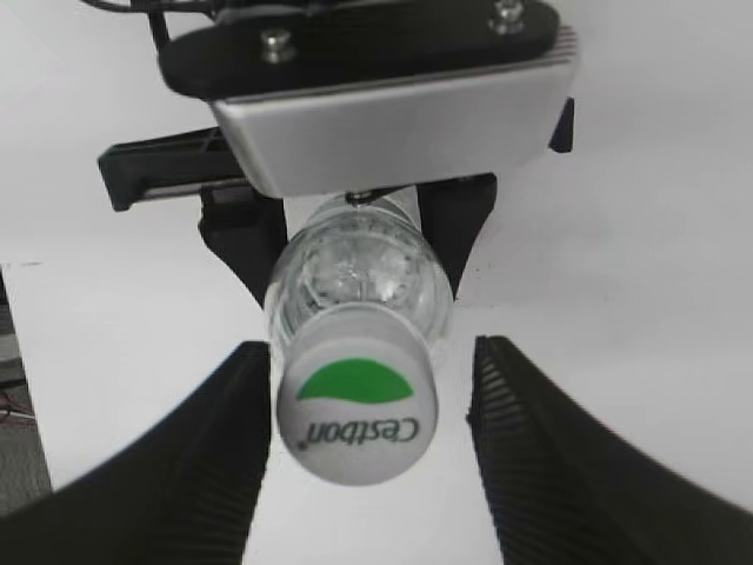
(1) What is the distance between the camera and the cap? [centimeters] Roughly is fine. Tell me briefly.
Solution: Depth: 11 cm.
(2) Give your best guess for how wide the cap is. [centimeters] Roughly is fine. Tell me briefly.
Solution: The cap: about 3 cm.
